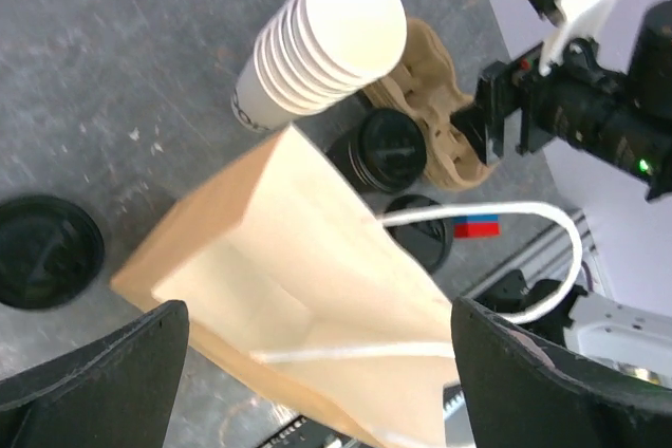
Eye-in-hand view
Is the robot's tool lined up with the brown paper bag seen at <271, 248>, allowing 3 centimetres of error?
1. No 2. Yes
1. No
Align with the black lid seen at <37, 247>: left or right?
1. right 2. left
2. left
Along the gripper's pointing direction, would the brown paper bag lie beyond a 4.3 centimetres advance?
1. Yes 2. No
1. Yes
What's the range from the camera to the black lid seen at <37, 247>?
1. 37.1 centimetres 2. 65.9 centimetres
1. 37.1 centimetres
